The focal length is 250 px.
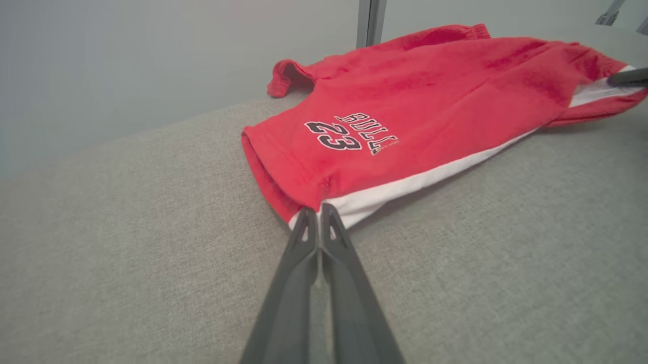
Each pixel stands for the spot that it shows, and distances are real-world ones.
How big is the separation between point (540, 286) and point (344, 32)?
1.715ft

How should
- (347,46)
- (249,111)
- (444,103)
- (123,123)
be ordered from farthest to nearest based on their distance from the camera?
(347,46) > (123,123) > (249,111) > (444,103)

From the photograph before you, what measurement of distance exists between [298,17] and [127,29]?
10.61 inches

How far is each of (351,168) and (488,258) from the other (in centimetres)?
9.0

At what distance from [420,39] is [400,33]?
352mm

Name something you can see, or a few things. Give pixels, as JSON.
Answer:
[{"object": "garment", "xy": [405, 127]}]

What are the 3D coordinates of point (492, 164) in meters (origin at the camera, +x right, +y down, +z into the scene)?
(0.120, -0.009, 0.173)

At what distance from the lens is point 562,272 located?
5.02 inches

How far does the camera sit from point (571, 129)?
19.4cm

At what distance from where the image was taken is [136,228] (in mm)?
164

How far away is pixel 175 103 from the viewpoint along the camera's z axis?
0.45 m

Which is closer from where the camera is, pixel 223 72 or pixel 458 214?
pixel 458 214

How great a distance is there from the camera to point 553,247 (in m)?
0.14

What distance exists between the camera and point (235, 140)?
0.22 m

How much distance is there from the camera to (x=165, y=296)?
133 millimetres

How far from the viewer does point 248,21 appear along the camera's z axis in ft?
1.36

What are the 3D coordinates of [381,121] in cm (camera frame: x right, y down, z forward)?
(4.5, -4.2, 18.7)

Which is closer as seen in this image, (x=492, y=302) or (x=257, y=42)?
(x=492, y=302)
